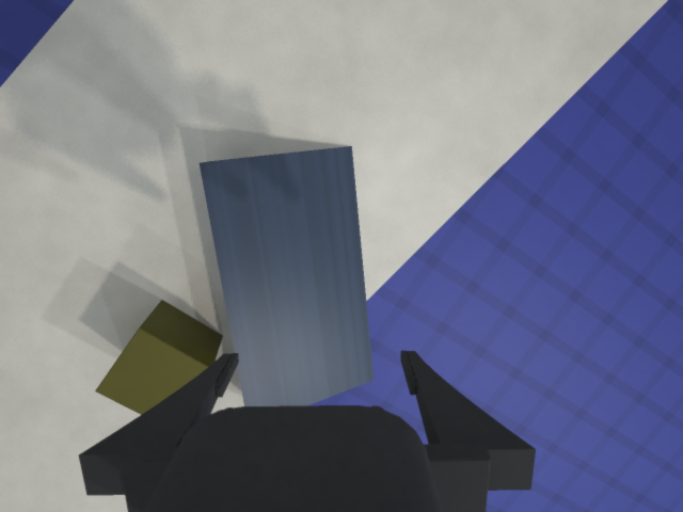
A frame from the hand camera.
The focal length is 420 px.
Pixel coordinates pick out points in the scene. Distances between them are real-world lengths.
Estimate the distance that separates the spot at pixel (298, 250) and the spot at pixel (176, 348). 8.2 cm
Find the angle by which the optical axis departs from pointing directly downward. 16°
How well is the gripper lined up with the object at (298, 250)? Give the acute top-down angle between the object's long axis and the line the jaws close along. 85°
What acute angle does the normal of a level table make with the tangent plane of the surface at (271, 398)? 70°
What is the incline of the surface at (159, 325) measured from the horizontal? 90°
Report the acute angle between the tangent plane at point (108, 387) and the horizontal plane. 0°
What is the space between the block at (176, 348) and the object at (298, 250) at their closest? 1.0 cm
